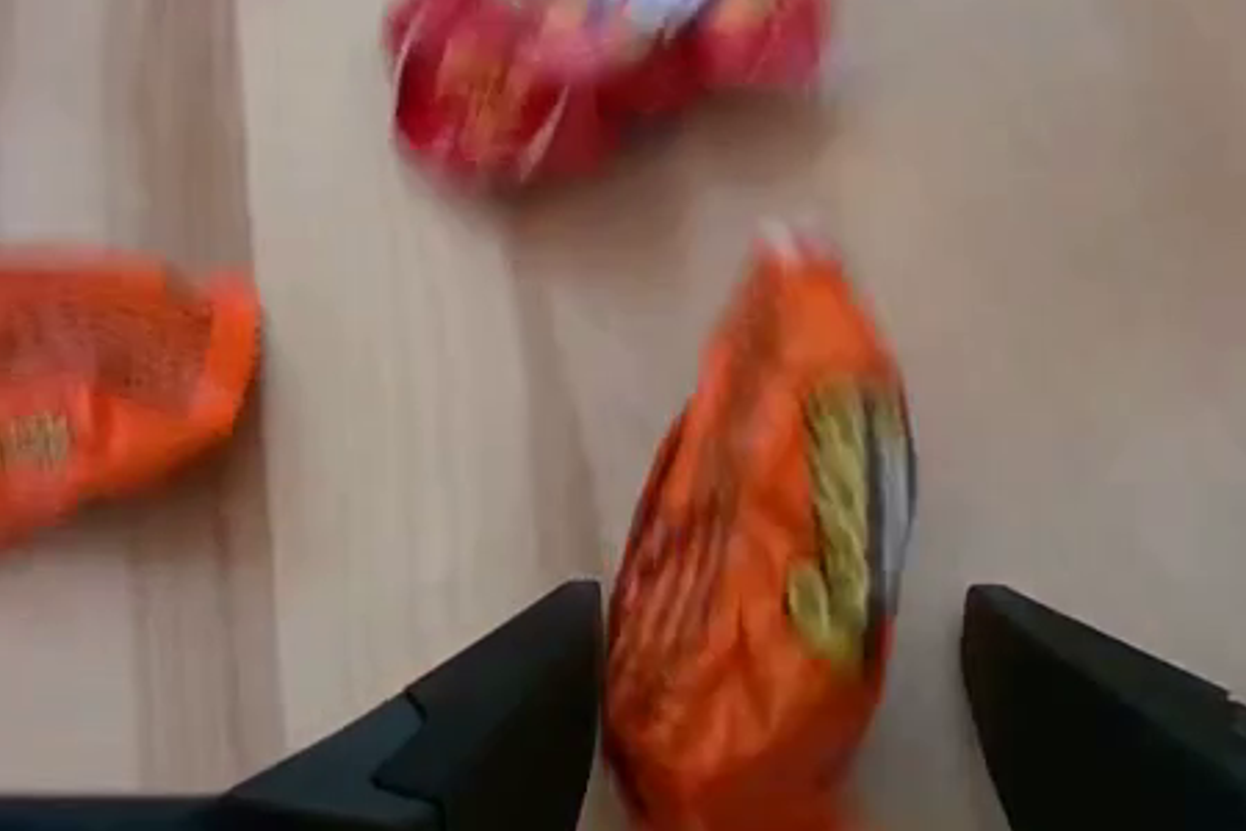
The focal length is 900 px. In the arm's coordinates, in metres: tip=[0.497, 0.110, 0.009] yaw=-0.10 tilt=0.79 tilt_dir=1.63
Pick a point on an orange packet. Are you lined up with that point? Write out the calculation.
Orange packet: at (757, 574)
Spot straight below the gripper: (788, 608)
Offset right in the image ≈ -0.002 m
Offset up in the image ≈ -0.002 m
Image right, in the arm's axes = (cos(yaw), sin(yaw)) = (cos(-0.10), sin(-0.10)) = (0.995, -0.100)
Image up, in the arm's axes = (-sin(yaw), cos(yaw)) = (0.100, 0.995)
Move = offset right * image right + offset up * image up = -0.002 * (0.995, -0.100) + (-0.002) * (0.100, 0.995) = (-0.002, -0.002) m
Goal = tip + move = (0.497, 0.110) + (-0.002, -0.002) = (0.495, 0.108) m
Length of the move = sqrt((-0.002)^2 + (-0.002)^2) = 0.003 m
Lined up (within 0.02 m)? 0.003 < 0.02, so yes
